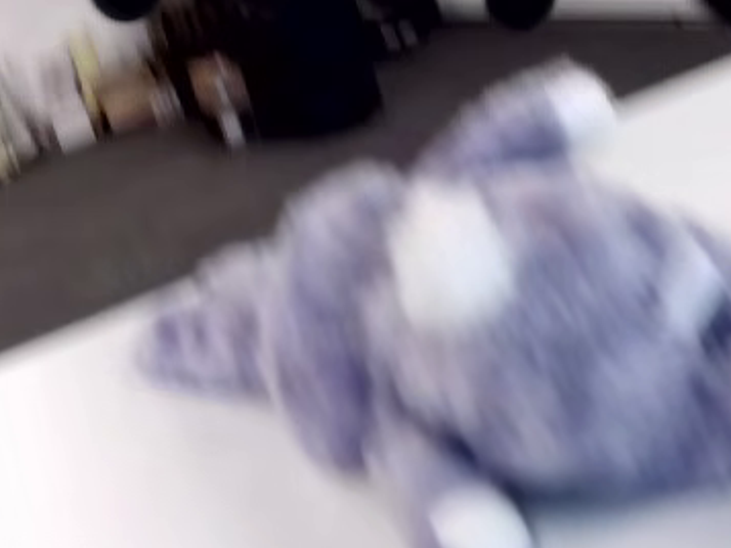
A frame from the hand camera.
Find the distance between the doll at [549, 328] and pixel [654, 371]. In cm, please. Close to 4.4 cm.
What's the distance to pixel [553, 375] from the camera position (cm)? Depth: 28.3 cm.
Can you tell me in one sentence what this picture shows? It is a blurry view of a fuzzy purple-grey stuffed animal with white patches lying on a white surface, with a dark floor and some indistinct objects in the background.
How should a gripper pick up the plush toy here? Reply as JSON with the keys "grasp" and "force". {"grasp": "close around the thick part of the body rather than a limb or the fluffy white tuft", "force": "gentle to moderate, since it looks soft and will squash"}
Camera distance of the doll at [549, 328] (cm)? That's 28.1 cm.
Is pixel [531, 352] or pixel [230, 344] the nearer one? Going with pixel [531, 352].
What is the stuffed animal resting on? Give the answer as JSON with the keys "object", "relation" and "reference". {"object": "stuffed animal", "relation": "on", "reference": "white surface"}
